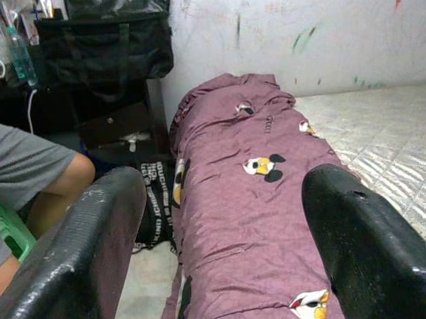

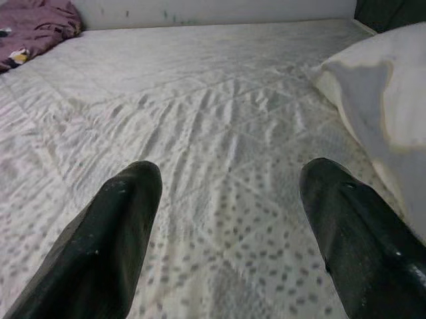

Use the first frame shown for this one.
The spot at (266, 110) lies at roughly 127.1 cm from the camera.
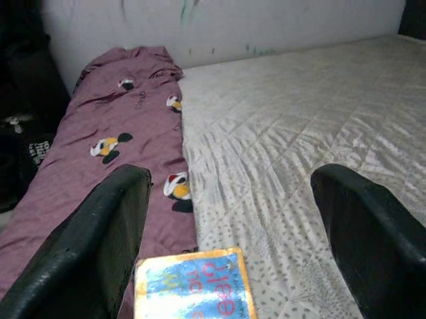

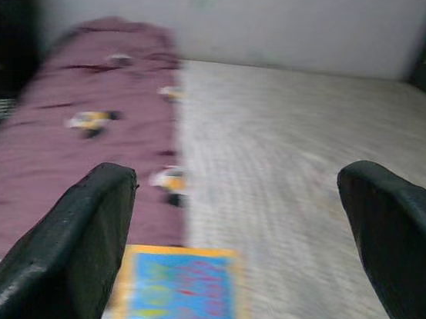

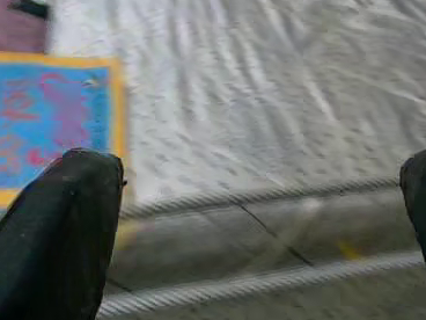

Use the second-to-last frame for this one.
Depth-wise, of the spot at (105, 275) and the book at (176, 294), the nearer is the spot at (105, 275).
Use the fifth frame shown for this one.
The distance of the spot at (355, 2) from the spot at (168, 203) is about 47.1 cm.
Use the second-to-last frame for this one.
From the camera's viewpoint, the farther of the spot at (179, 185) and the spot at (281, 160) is the spot at (281, 160).
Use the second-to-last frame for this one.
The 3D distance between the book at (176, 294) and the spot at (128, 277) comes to 7.6 cm.
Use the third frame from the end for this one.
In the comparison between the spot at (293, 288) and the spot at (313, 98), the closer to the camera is the spot at (293, 288).
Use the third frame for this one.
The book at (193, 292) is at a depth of 43.6 cm.
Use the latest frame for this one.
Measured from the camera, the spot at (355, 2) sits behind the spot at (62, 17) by 10.3 cm.
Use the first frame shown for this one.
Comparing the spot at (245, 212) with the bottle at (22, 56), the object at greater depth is the bottle at (22, 56).
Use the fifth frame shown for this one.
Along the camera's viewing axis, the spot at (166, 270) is 36.5 cm out.
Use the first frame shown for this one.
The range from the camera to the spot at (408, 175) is 83.2 cm.
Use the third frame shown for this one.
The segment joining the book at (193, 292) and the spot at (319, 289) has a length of 20.3 cm.
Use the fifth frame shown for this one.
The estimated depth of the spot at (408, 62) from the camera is 54.8 cm.
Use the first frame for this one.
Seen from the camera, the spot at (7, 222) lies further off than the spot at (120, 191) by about 75.8 cm.
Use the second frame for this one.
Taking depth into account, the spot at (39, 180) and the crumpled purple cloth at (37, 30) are 103.7 cm apart.
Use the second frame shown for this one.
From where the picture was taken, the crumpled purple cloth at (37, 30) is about 114.3 cm away.
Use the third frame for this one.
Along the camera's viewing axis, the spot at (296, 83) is 111.2 cm out.
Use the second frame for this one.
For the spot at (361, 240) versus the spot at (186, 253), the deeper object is the spot at (186, 253).
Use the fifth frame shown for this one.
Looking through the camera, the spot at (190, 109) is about 45.2 cm away.
